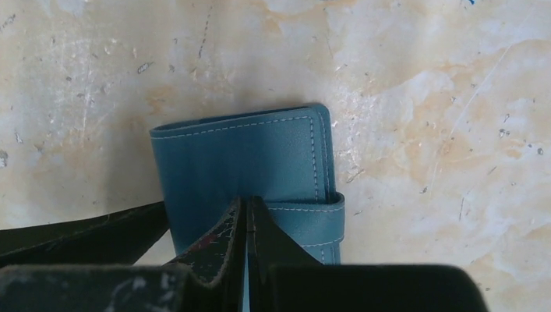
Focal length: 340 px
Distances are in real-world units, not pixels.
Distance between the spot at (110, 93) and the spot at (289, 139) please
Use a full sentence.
The spot at (289, 139) lies at a distance from the spot at (110, 93) of about 8.4 centimeters.
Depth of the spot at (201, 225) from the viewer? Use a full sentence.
Relative to the camera, the spot at (201, 225) sits at a depth of 15.3 centimeters.
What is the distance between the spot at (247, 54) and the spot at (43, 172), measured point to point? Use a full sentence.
The segment joining the spot at (247, 54) and the spot at (43, 172) has a length of 11.5 centimeters.
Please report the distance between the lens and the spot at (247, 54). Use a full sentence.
In camera coordinates, the spot at (247, 54) has a depth of 14.6 centimeters.
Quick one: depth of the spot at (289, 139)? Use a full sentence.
The spot at (289, 139) appears at a camera distance of 14.5 centimeters.
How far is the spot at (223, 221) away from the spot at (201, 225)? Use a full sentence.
The vector from the spot at (223, 221) to the spot at (201, 225) has a length of 4.8 centimeters.
